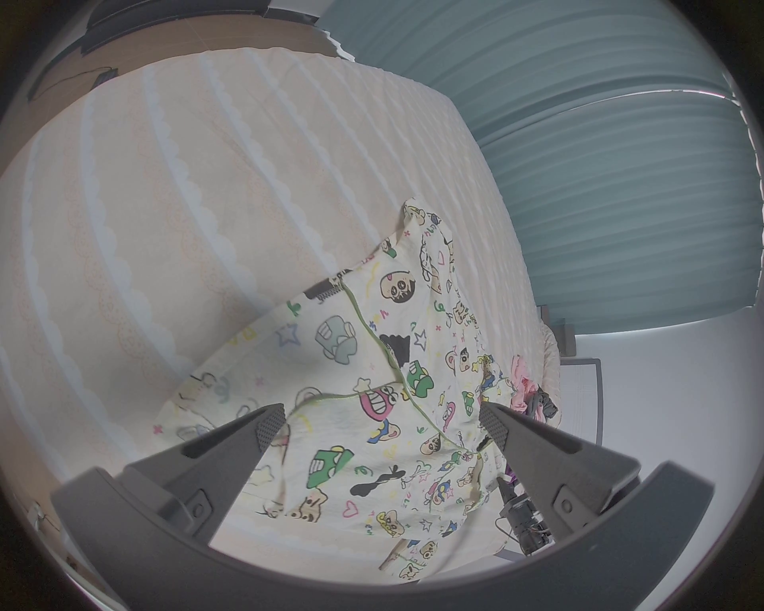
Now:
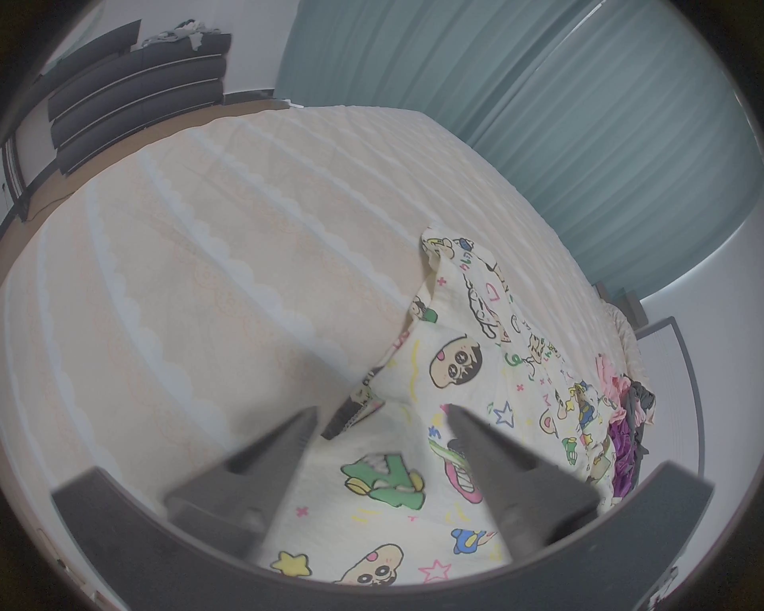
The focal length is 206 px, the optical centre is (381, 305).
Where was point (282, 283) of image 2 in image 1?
[308, 208]
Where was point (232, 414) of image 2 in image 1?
[261, 280]
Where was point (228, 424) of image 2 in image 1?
[256, 286]
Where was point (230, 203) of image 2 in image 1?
[280, 136]
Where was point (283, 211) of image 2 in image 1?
[317, 156]
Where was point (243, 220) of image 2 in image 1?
[288, 153]
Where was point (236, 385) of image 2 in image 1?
[267, 262]
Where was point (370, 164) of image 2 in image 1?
[387, 138]
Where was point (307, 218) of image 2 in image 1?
[333, 167]
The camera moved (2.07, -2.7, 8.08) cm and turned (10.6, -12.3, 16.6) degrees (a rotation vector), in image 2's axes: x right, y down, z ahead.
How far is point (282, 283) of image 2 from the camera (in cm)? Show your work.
Match in image 1: (308, 208)
Lens distortion: too large to triangulate
Depth ≈ 13.8 cm
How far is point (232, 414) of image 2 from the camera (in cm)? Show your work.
Match in image 1: (261, 280)
Lens distortion: too large to triangulate
Depth ≈ 9.1 cm
